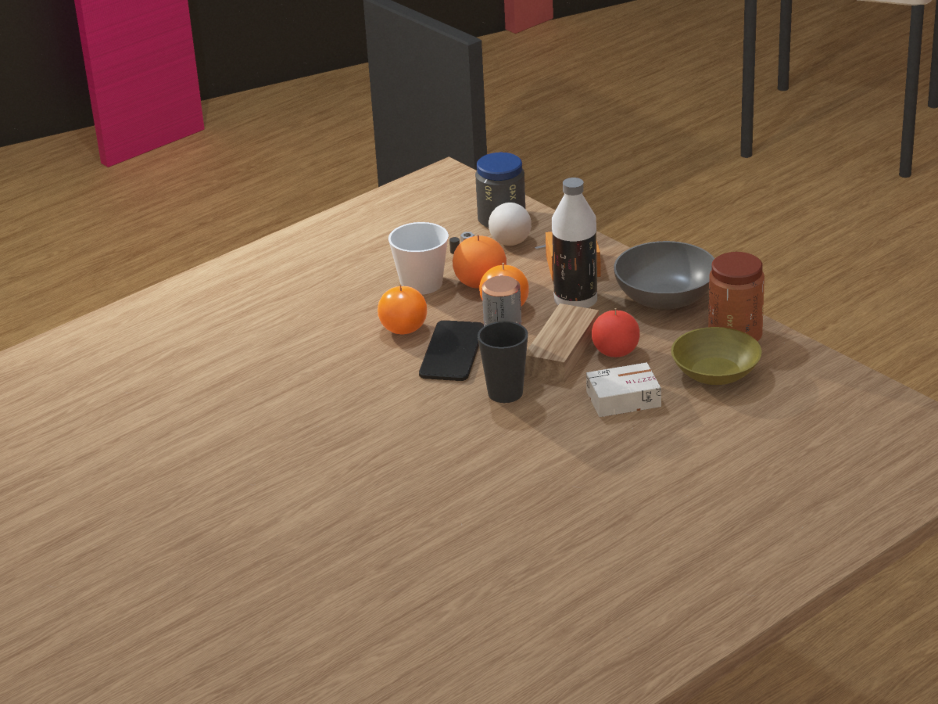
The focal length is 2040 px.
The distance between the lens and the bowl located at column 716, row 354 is 2.89 m.
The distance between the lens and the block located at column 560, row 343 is 2.88 m.
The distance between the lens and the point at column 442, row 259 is 3.06 m.
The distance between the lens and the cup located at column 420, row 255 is 3.02 m.
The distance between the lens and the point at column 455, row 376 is 2.87 m.
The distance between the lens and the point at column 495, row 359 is 2.77 m.
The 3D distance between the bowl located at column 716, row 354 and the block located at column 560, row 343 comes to 0.22 m.
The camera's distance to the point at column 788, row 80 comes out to 5.17 m.
